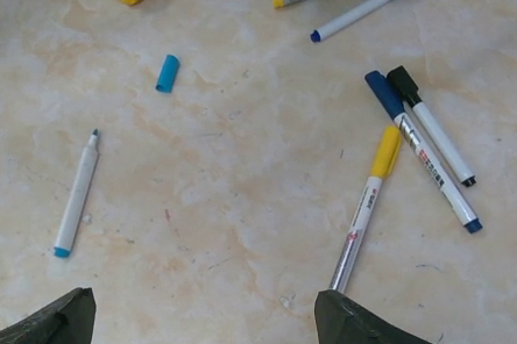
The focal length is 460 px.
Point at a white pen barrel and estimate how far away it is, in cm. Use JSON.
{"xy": [462, 171], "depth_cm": 31.6}
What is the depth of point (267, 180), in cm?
35.0
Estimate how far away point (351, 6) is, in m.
0.375
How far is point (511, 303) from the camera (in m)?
0.298
